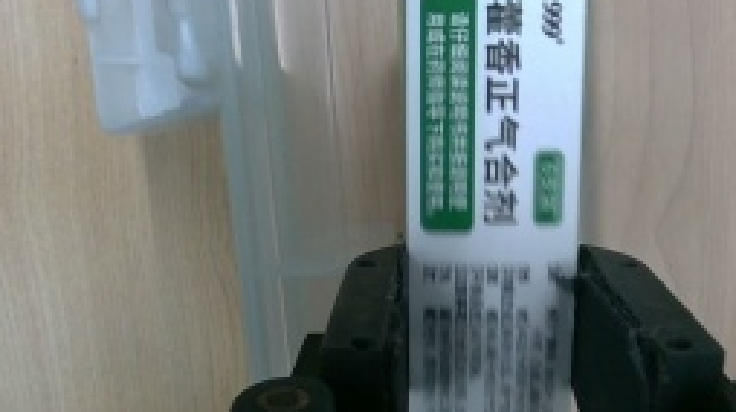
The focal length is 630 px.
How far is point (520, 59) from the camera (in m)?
0.098
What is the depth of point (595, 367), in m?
0.086
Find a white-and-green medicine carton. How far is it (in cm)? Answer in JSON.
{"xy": [496, 129], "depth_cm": 10.0}
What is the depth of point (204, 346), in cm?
19.8
